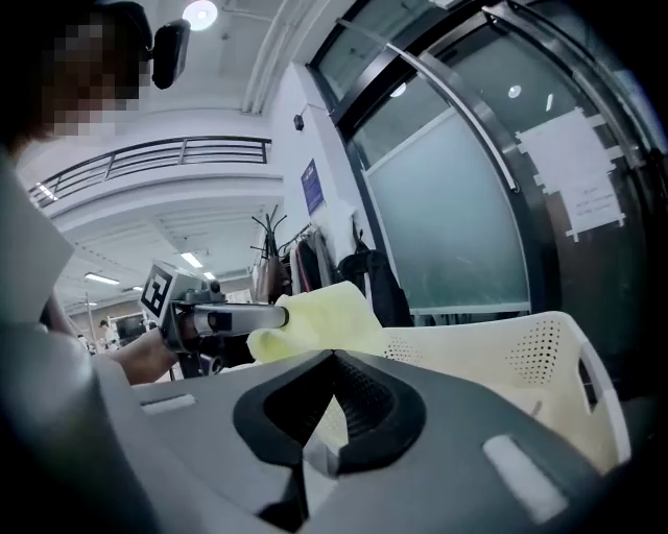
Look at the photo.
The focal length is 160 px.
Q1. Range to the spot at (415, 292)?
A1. roughly 110 cm

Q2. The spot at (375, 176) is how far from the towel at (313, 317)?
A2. roughly 139 cm

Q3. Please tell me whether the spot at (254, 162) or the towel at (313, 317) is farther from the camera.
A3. the spot at (254, 162)

